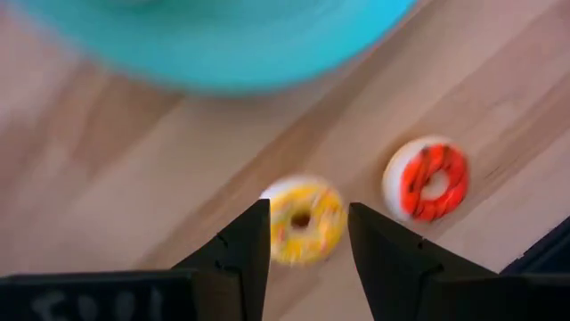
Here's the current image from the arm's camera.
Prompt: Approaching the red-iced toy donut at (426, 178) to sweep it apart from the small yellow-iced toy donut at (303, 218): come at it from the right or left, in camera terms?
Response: Left

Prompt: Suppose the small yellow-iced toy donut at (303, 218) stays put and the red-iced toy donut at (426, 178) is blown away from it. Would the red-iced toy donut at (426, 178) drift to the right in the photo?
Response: Yes

